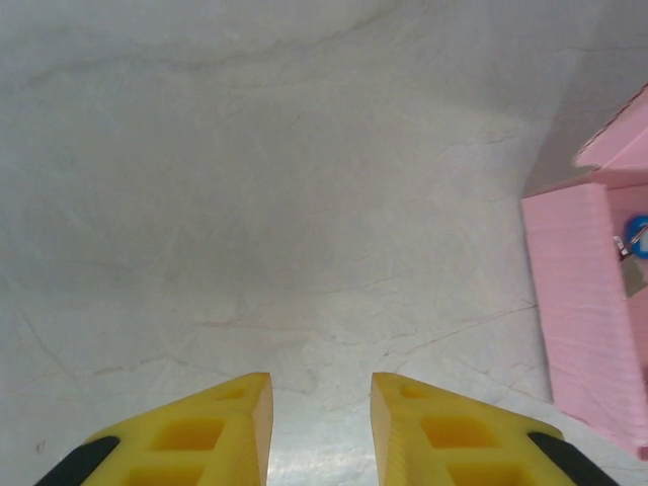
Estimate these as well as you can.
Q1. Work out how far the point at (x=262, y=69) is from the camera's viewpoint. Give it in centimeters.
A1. 16.6 centimeters

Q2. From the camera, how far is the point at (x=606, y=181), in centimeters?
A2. 17.8 centimeters

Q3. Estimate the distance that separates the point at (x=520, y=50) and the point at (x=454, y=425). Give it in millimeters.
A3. 188 millimeters

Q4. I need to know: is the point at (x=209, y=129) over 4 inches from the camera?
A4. Yep

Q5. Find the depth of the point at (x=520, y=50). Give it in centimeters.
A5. 18.9 centimeters

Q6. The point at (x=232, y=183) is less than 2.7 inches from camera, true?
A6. Nope

